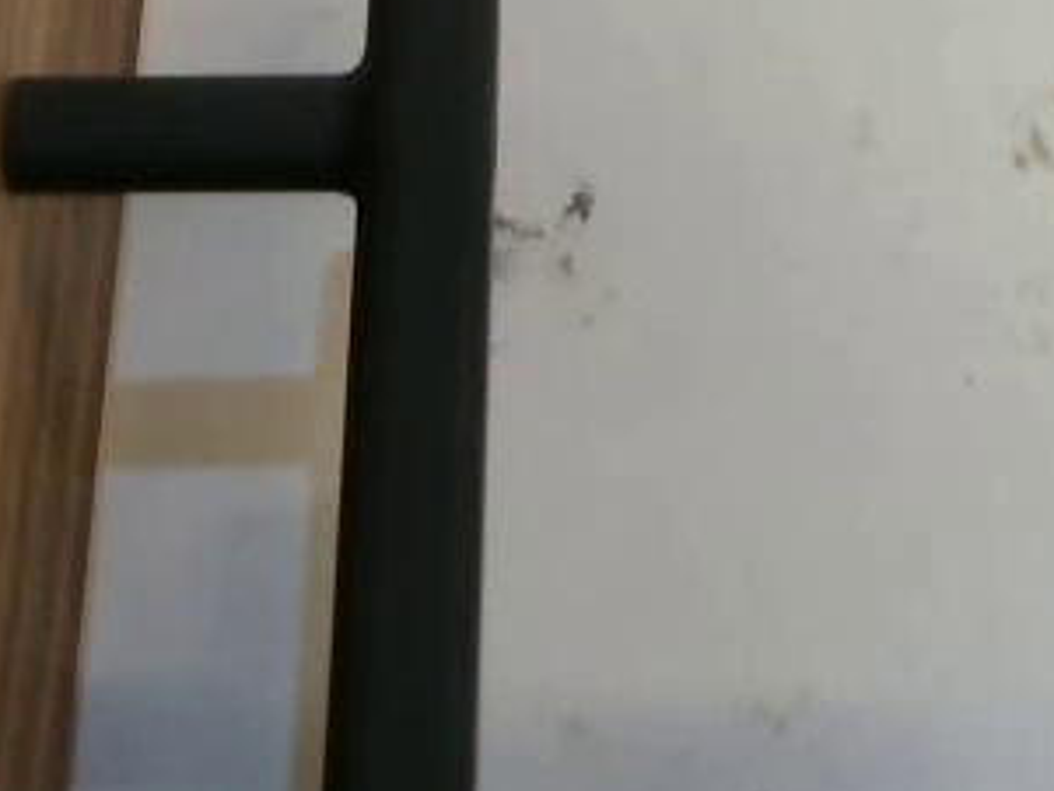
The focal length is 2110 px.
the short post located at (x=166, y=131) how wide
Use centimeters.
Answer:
1.2 cm.
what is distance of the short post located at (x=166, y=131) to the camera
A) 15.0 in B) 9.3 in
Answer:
B
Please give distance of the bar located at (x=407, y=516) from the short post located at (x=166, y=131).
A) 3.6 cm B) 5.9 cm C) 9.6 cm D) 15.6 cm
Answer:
B
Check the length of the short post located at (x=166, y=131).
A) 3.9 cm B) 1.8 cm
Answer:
A
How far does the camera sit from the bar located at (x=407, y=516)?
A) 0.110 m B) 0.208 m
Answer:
B
